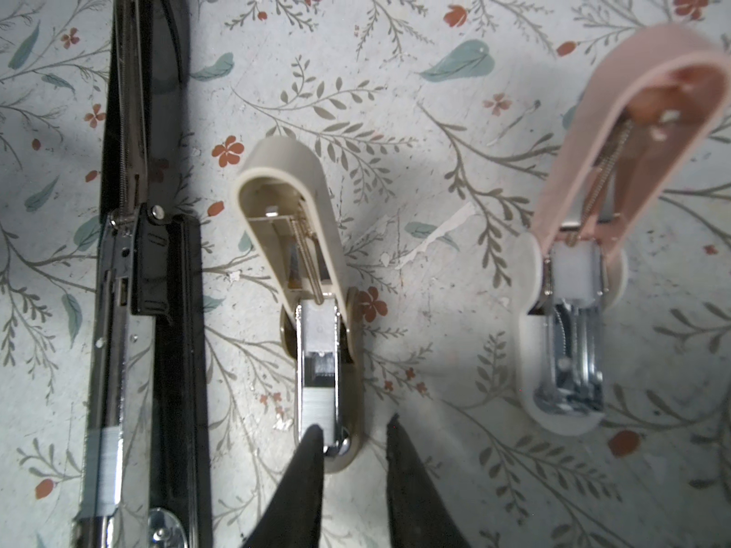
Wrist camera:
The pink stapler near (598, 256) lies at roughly 0.103 m from the camera.
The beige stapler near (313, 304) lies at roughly 0.115 m from the camera.
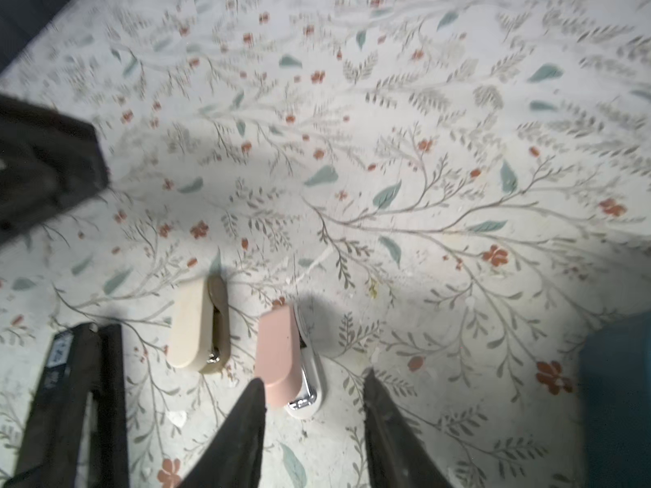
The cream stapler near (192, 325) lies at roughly 0.178 m from the camera.
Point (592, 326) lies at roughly 0.182 m from the camera.
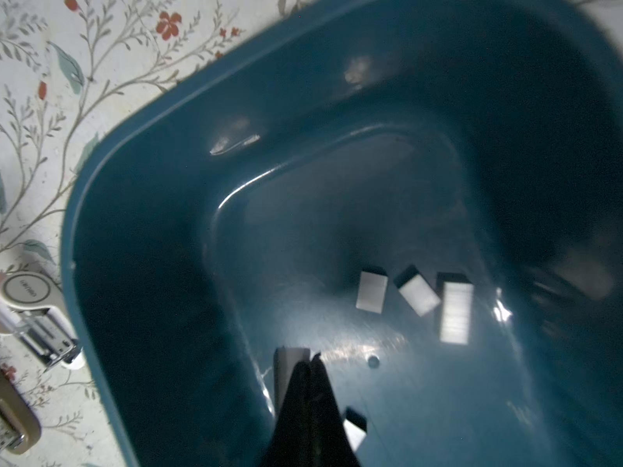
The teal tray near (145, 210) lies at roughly 0.108 m from the camera.
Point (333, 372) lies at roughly 0.142 m from the camera.
